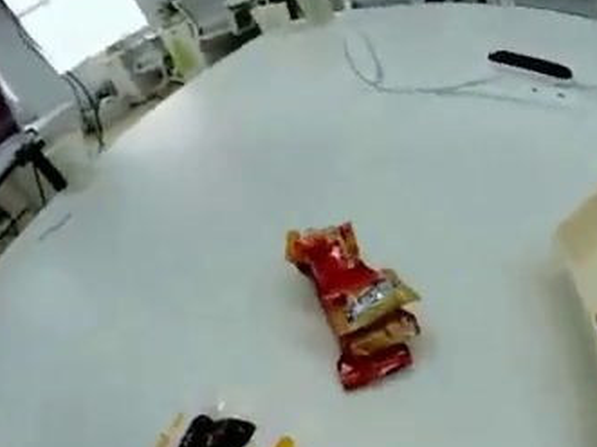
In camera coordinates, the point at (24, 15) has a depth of 332.8 cm.
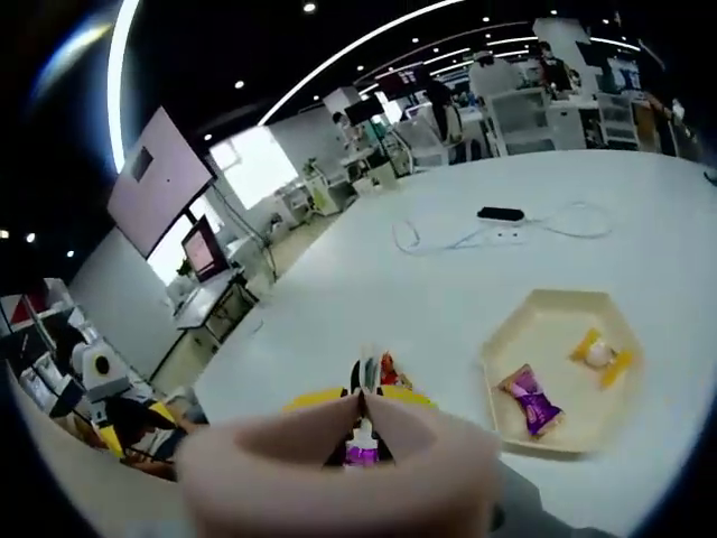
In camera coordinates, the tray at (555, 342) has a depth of 21.0 cm.
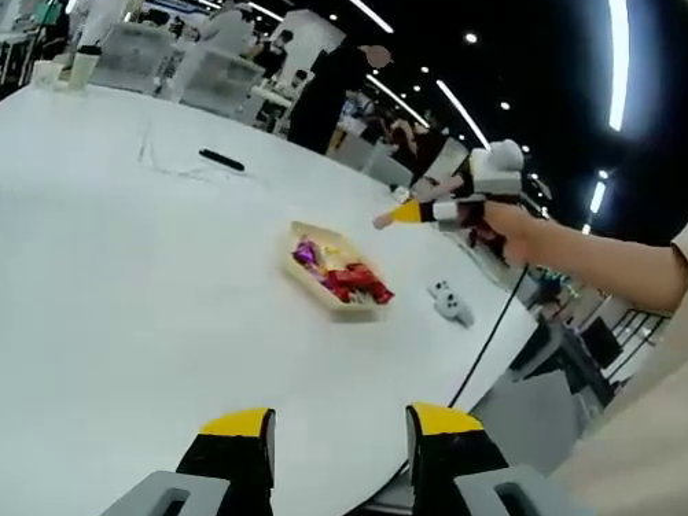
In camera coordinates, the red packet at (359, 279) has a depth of 46.9 cm.
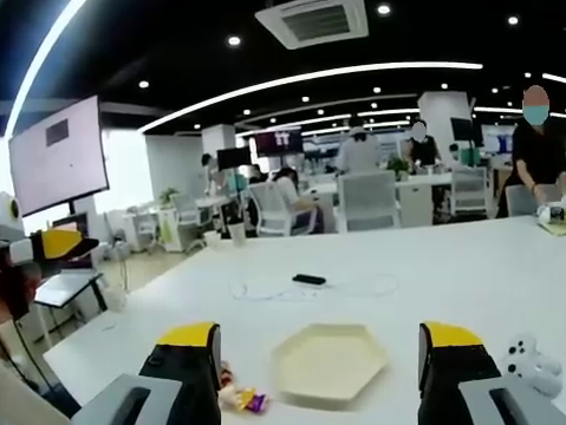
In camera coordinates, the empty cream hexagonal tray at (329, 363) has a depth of 40.8 cm.
